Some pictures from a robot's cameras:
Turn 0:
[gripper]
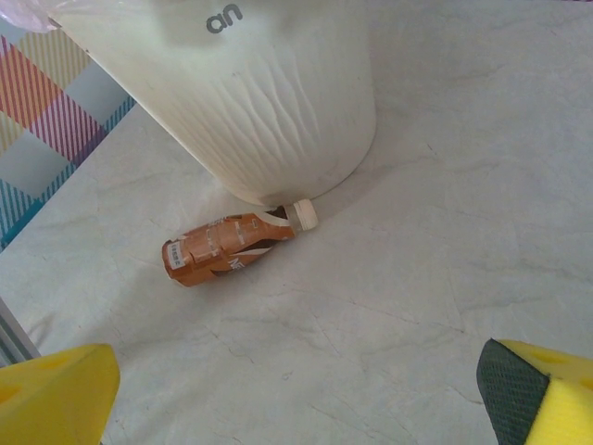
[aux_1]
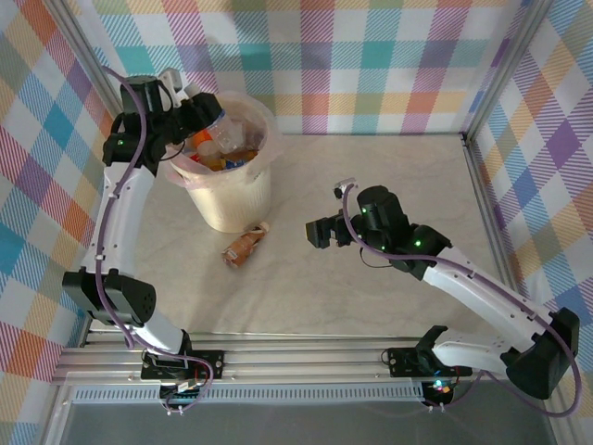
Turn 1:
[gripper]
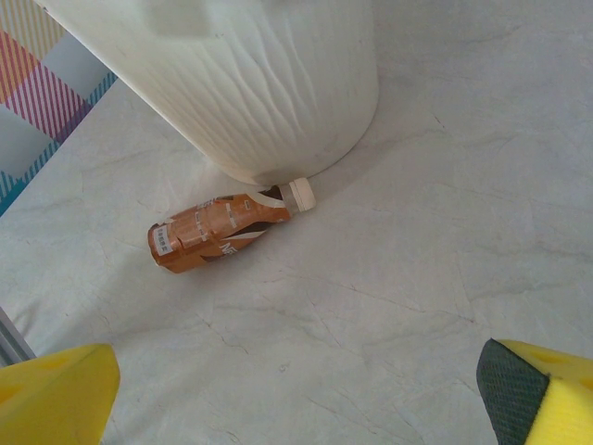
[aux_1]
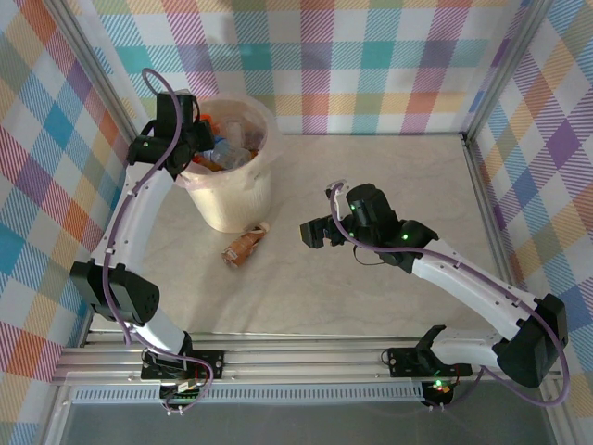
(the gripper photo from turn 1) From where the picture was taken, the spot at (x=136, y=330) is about 38.4 cm away.
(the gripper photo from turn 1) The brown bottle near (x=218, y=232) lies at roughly 33.9 cm from the camera.
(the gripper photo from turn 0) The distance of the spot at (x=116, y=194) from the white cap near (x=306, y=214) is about 32.8 cm.
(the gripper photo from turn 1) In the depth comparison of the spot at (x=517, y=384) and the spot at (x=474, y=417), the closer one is the spot at (x=517, y=384).
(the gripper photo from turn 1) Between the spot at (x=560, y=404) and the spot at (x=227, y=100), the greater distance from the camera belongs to the spot at (x=227, y=100).
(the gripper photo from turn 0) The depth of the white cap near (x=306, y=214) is 38.0 cm.
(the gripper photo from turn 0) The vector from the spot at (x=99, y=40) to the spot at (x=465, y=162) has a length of 34.4 cm.
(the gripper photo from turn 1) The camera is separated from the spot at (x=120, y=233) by 45.2 cm.
